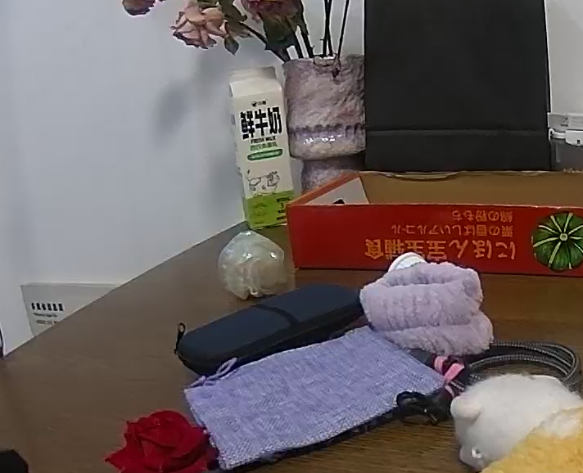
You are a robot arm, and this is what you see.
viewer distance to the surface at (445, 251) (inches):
23.3
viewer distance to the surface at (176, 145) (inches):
44.9
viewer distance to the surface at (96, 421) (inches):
15.6
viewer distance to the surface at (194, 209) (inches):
45.5
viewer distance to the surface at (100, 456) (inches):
13.8
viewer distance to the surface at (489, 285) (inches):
21.6
